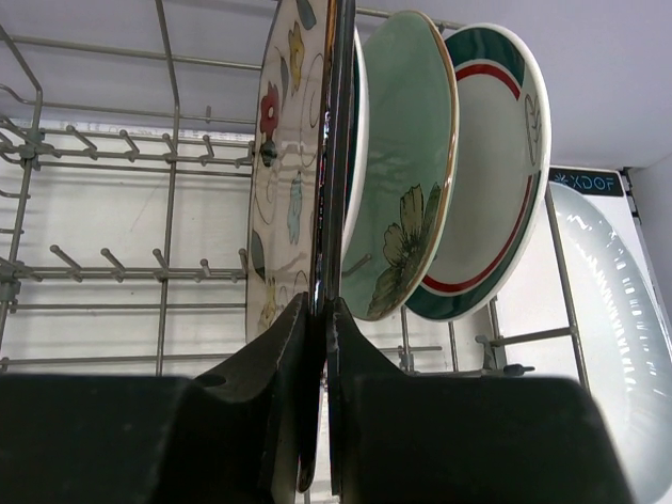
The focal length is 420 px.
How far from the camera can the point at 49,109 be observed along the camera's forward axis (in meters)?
0.357

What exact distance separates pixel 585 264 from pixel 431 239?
33.5 centimetres

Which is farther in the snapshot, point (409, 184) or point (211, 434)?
point (409, 184)

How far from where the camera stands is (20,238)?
322 mm

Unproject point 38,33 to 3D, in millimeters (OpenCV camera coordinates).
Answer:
(-211, -155, 297)

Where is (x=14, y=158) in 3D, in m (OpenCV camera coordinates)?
(-0.273, -0.079, 0.353)

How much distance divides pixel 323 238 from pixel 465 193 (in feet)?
0.572

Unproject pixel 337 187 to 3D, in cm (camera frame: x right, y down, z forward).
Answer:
(0.1, -1.9, 12.4)

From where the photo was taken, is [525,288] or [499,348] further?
[525,288]

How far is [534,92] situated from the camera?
0.216 meters

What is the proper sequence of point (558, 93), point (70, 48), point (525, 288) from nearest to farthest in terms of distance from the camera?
point (70, 48) < point (558, 93) < point (525, 288)

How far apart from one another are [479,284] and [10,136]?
0.402m

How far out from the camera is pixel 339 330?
108 millimetres

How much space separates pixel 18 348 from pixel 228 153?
0.769ft

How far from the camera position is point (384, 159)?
28.0cm

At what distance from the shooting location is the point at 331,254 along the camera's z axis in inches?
4.86

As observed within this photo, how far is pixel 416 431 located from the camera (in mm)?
32

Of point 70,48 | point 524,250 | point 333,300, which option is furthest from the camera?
point 70,48

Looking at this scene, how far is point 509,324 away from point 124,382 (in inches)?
16.96

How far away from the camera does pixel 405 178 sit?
0.849ft

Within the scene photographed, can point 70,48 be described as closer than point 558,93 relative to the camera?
Yes

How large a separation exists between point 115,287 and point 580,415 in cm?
37.0

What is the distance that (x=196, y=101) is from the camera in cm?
37.1
